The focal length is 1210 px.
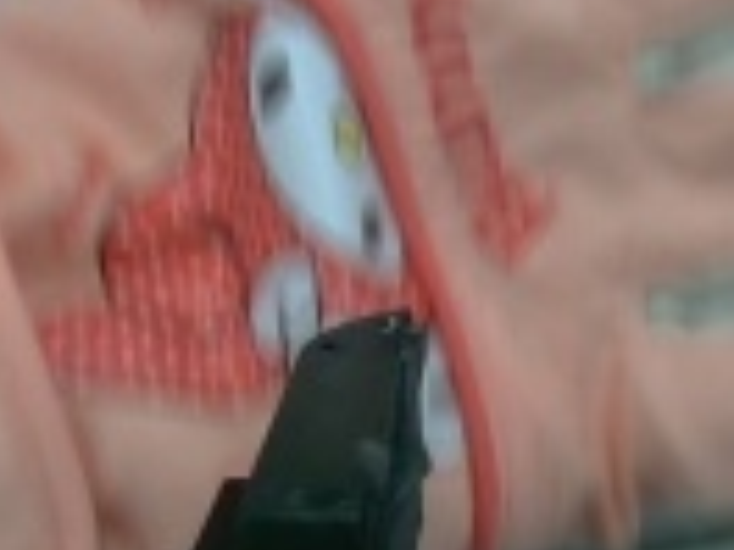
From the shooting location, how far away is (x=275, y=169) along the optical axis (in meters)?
0.164

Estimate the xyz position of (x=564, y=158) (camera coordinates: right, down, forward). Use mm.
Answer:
(28, -16, 170)

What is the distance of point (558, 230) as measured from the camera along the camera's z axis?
0.167m

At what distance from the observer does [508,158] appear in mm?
168

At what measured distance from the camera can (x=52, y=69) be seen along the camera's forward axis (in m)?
0.167

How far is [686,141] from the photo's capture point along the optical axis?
0.171m

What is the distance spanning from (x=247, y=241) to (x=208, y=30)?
0.030 m

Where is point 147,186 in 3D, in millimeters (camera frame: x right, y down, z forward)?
(-29, -12, 166)

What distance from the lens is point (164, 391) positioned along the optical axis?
0.152m

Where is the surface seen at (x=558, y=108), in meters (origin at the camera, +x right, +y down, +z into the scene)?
(0.027, -0.023, 0.171)

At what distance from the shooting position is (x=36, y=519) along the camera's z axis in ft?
0.441

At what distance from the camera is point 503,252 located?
0.540 feet

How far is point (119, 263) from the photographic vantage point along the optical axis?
163 millimetres
